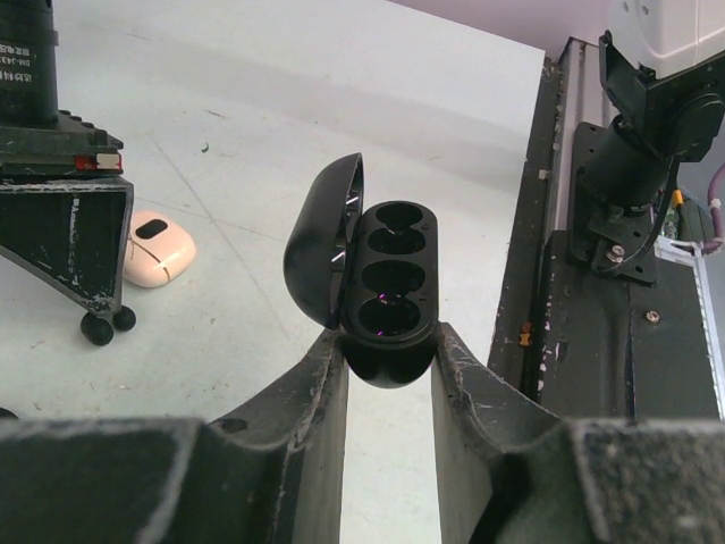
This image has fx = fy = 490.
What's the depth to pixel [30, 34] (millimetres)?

204

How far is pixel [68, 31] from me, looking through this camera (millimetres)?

474

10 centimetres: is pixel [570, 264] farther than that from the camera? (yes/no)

Yes.

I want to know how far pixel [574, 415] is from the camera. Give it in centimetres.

28.4

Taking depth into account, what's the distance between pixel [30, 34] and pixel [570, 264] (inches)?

13.5

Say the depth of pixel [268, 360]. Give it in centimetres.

28.8

